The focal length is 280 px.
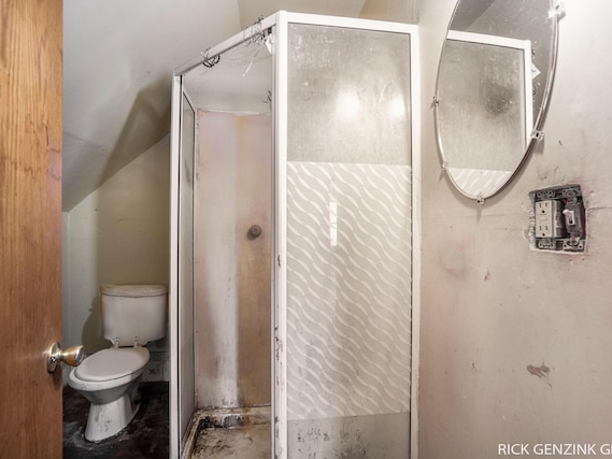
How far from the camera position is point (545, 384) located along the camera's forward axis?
1.80 ft

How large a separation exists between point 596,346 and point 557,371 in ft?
0.33

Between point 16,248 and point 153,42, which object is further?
point 153,42

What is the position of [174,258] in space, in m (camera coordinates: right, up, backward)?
(-0.61, -0.14, -1.32)

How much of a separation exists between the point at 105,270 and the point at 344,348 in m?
1.97

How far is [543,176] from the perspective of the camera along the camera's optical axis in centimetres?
54

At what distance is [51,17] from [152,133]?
143 cm

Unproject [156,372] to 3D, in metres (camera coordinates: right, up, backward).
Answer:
(-1.12, -1.07, -2.11)

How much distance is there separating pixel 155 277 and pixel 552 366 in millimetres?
2278

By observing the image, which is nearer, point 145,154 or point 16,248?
point 16,248

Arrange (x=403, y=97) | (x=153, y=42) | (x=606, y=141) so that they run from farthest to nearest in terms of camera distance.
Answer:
(x=153, y=42)
(x=403, y=97)
(x=606, y=141)

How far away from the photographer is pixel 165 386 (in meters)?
2.08

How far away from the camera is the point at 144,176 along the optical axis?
2.11m

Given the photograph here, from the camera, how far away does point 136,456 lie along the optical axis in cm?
148

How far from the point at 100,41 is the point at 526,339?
5.82ft

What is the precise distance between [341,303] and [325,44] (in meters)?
0.93

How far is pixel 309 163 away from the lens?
0.97 meters

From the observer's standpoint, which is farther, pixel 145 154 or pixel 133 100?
pixel 145 154

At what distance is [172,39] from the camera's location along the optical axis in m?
1.39

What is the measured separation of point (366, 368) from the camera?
100 centimetres

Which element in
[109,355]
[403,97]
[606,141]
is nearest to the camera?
[606,141]

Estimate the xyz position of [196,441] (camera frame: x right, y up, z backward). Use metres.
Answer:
(-0.63, -1.22, -1.62)

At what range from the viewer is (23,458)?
1.66ft
